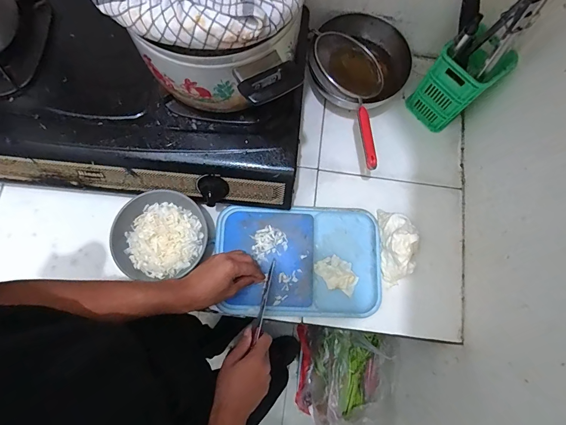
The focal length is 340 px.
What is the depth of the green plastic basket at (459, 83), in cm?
64.2
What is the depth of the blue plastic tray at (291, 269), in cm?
63.0
